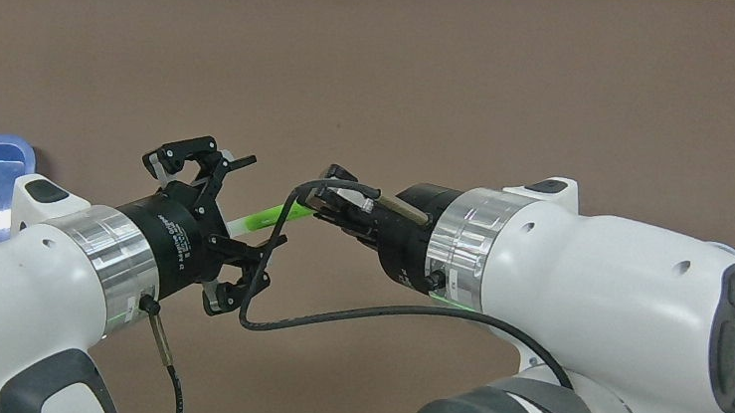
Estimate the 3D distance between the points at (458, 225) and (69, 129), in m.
0.658
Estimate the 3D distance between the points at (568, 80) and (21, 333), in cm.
78.1
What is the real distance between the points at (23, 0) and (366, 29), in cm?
46.9
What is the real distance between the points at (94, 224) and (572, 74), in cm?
71.2
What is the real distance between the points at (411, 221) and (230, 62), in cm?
56.1
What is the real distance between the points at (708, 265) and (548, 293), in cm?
7.6
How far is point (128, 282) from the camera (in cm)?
44.6
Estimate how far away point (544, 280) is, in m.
0.364
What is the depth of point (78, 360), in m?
0.408
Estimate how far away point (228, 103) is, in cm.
91.2
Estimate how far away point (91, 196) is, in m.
0.890
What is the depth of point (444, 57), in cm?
92.5
